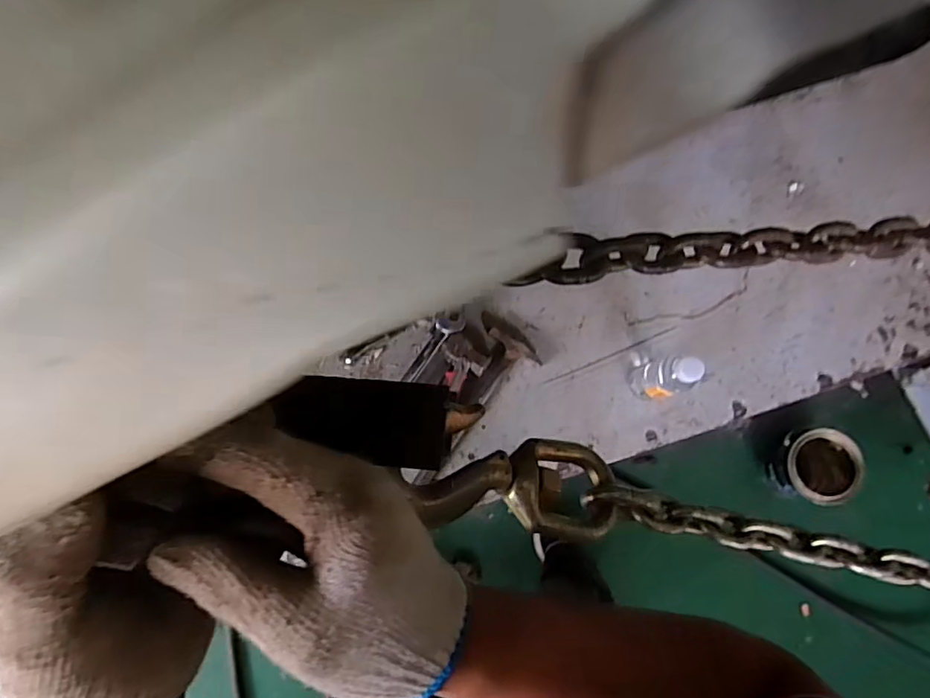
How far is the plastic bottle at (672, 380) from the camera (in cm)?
80.8
